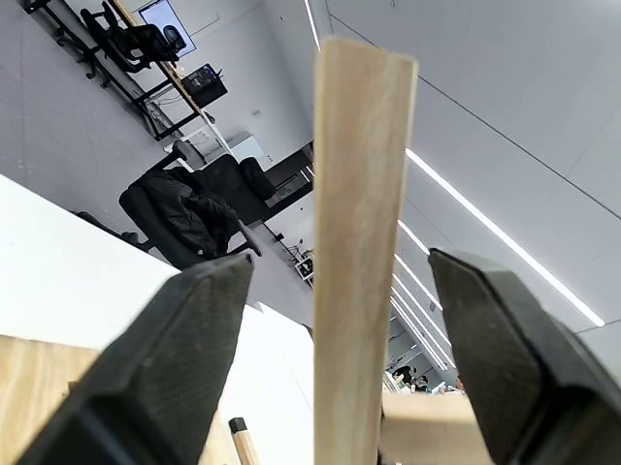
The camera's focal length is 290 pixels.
[request] Find a leg and give the pixel.
[reply] (355, 242)
[request] For this image, determine the depth of the point at (369, 216).
[reply] Approx. 3.2 inches.
[request] Give me the range from the camera to the point at (332, 156).
[reply] Approx. 3.0 inches.
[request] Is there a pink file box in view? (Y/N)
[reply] N.
